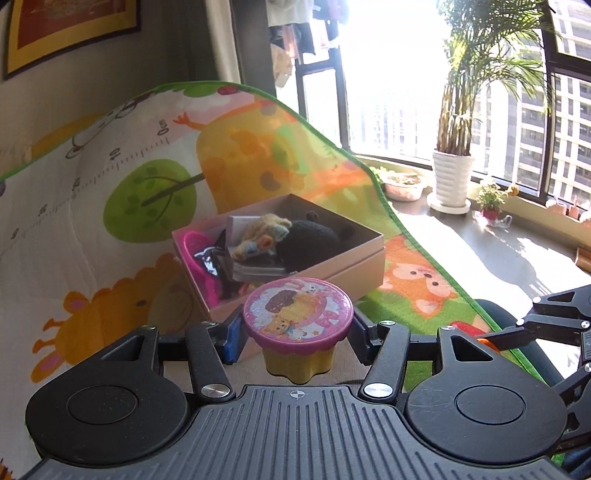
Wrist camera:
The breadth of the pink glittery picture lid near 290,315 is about 5 cm.
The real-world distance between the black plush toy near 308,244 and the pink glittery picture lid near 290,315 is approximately 19 cm.
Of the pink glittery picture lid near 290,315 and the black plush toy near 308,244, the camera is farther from the black plush toy.
